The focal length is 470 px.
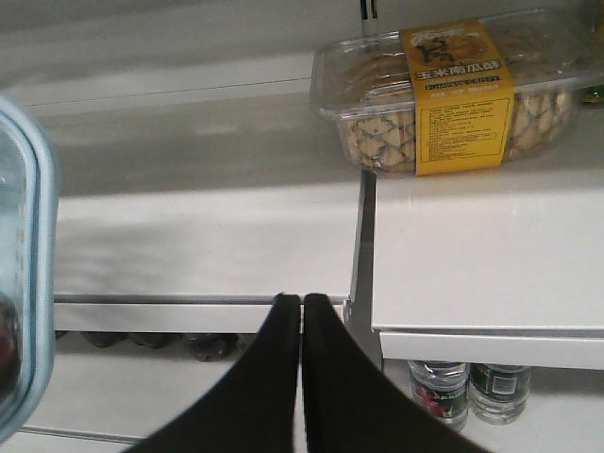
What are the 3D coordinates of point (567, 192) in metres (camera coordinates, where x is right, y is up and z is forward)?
(0.204, 0.016, 0.364)

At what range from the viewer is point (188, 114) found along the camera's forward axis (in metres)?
0.62

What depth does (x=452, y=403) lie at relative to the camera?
17.97 inches

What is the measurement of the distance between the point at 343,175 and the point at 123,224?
221mm

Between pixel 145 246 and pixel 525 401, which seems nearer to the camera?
pixel 145 246

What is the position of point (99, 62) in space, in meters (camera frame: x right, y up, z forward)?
(-0.284, 0.210, 0.648)

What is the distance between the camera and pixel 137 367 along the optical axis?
25.75 inches

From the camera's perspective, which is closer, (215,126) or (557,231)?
(557,231)

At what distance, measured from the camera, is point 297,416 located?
0.10 m

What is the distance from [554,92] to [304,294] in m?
0.24

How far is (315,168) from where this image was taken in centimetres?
46.3

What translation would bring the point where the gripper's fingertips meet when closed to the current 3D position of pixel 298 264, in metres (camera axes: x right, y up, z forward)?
(-0.005, -0.011, 0.248)

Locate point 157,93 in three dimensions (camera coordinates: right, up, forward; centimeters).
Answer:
(-20.8, 17.0, 65.7)

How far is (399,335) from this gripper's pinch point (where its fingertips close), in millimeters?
205

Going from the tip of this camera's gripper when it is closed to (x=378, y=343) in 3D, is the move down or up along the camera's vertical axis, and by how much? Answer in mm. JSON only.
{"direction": "down", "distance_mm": 61}

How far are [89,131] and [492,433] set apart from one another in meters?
0.62

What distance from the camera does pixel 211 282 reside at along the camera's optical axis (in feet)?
1.23

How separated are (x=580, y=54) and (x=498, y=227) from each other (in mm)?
153

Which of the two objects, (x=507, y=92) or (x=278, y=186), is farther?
(x=278, y=186)

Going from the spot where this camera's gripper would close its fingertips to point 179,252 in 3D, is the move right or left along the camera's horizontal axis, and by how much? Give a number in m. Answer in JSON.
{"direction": "left", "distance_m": 0.110}

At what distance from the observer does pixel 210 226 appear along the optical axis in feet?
1.41

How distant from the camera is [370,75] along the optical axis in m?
0.40

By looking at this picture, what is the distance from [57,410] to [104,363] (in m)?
0.08

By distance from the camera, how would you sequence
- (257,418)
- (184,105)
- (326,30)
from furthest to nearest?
1. (184,105)
2. (326,30)
3. (257,418)

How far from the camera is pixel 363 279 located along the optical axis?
0.35m

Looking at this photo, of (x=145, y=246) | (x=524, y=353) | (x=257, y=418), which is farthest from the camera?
(x=145, y=246)

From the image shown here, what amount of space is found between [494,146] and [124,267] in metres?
0.33
